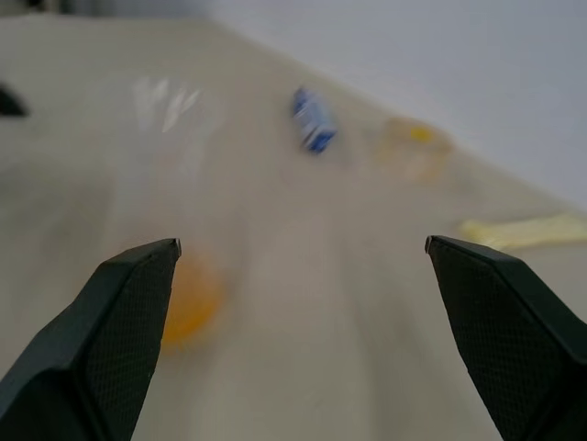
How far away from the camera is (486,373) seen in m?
0.075

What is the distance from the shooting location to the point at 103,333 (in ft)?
0.197

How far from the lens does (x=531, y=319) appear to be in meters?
0.063

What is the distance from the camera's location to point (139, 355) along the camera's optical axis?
7.3 centimetres

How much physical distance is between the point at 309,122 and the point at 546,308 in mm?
463

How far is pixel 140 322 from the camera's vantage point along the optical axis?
74 mm

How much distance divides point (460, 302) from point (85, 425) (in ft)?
0.261

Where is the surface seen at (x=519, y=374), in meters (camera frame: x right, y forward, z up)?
(0.042, 0.065, -0.028)

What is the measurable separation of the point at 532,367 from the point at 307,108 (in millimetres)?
500

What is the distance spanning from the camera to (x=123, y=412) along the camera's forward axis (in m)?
0.066

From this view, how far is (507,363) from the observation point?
68 mm

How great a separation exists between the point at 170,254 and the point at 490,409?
8.1 cm

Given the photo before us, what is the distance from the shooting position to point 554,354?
0.189 feet

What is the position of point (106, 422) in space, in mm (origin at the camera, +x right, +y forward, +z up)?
(-31, 61, -34)

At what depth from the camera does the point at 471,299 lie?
8.0cm

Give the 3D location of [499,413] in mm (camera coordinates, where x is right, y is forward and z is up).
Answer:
(41, 70, -38)
